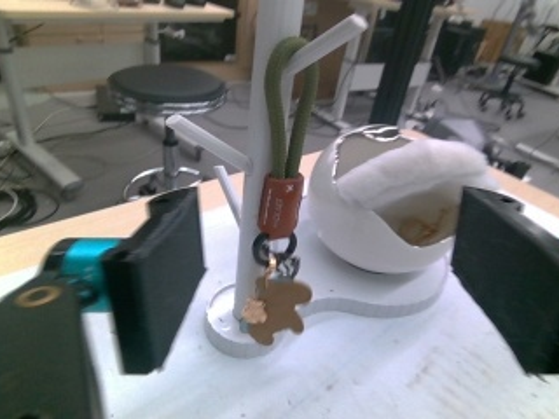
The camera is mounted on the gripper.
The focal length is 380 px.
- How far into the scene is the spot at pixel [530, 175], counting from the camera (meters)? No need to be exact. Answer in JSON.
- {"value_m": 2.2}
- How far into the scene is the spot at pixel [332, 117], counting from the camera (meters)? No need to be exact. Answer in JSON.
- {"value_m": 2.4}
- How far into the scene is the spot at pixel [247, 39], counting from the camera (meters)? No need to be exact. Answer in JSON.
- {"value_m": 2.5}
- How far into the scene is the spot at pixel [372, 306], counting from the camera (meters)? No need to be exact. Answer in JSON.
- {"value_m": 0.3}
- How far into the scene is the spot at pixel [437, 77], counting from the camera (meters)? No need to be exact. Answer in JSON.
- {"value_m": 3.5}
